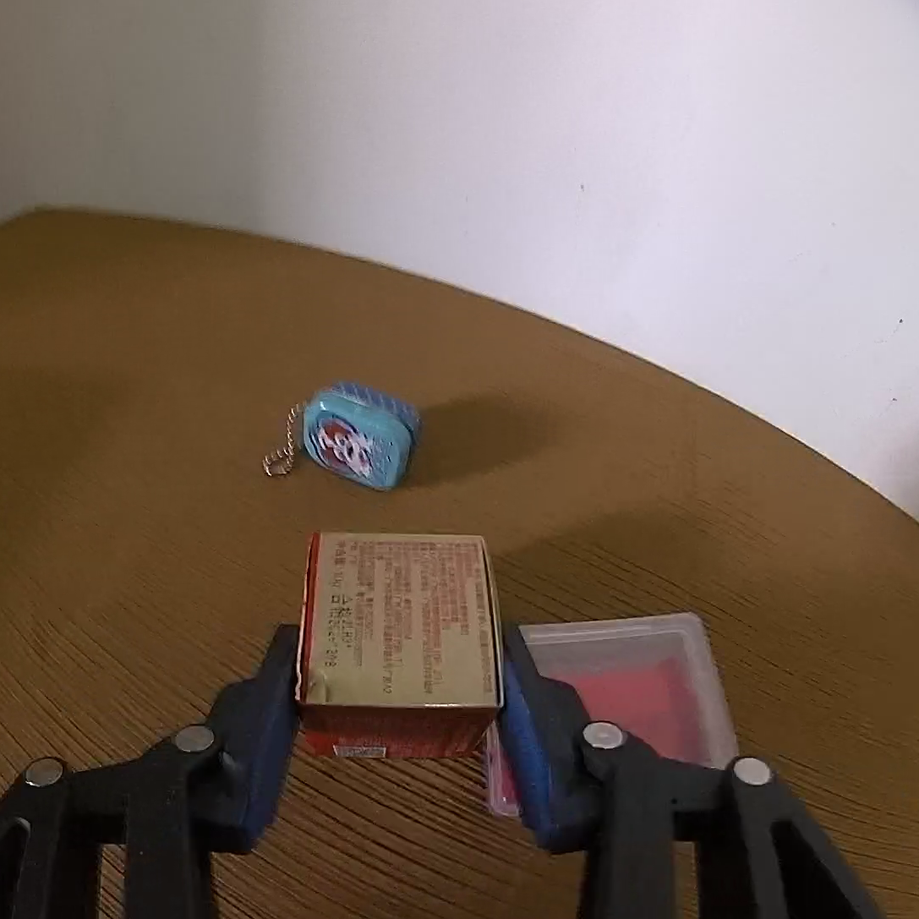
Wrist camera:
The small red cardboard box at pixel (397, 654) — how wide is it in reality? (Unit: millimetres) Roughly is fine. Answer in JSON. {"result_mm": 41}
